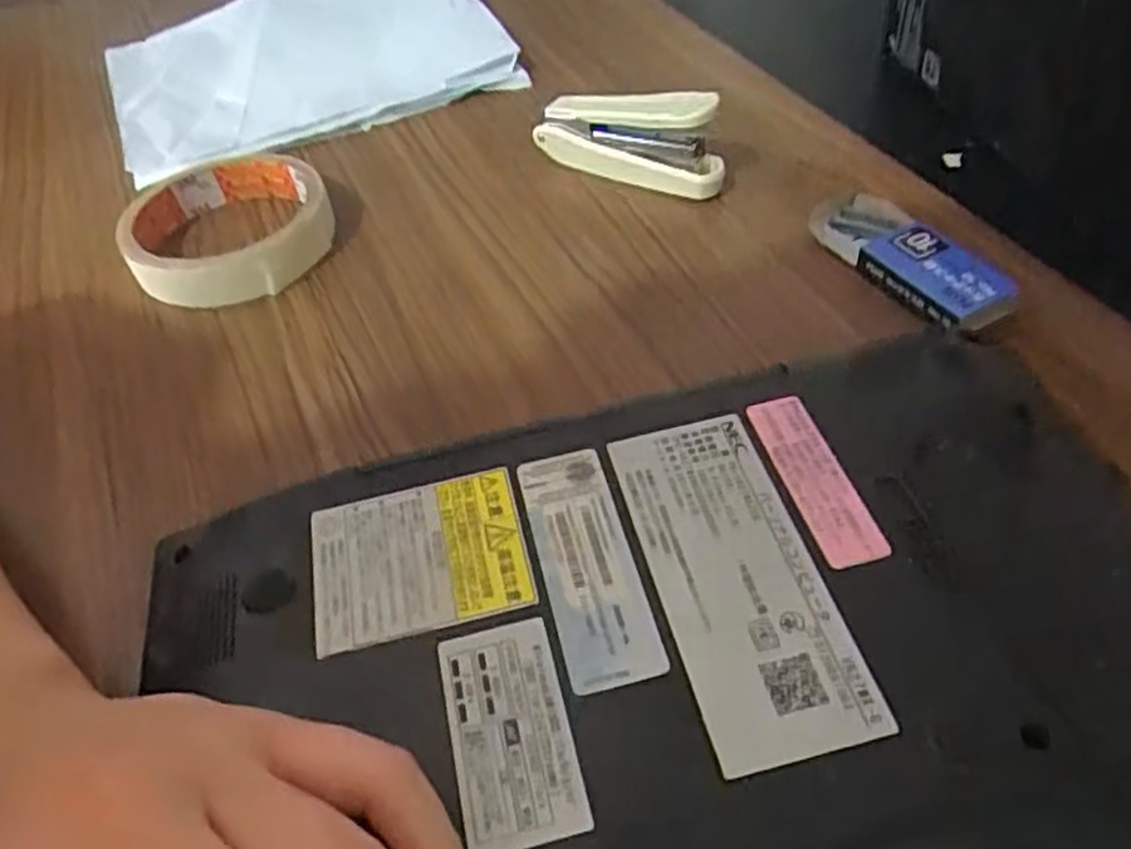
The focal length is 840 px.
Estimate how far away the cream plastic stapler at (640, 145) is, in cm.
37.8
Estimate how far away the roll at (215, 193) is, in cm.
37.9
